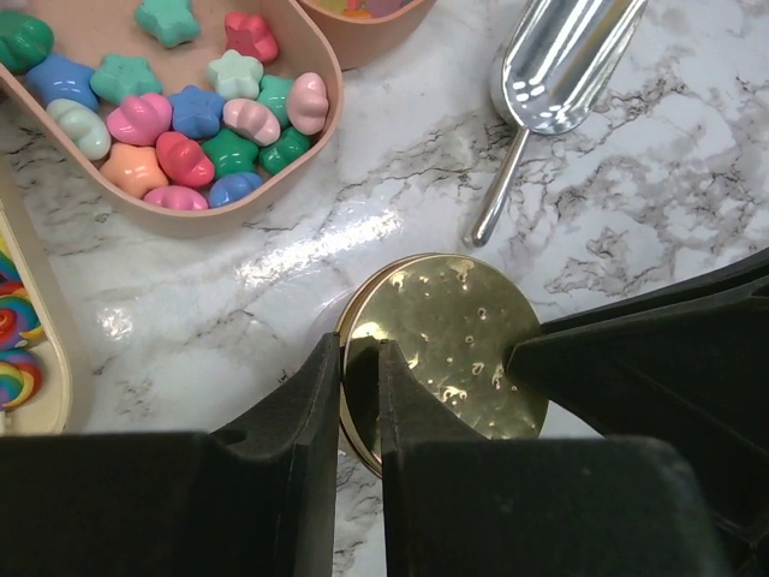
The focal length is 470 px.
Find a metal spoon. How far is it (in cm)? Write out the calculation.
Pixel: (550, 72)
Opposite edges: (491, 83), (570, 129)
Size in pixels = √((570 - 491)² + (129 - 83)²) = 91 px
Real size ≈ 5.1 cm
Distance = focal length · real size / size in pixels = 470 · 5.1 / 91 = 26.3 cm
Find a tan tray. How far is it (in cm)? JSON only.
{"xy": [43, 415], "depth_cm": 16.7}
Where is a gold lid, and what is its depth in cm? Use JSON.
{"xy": [454, 317], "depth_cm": 16.4}
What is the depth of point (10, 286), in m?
0.162
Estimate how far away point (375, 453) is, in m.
0.146
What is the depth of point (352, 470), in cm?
21.0
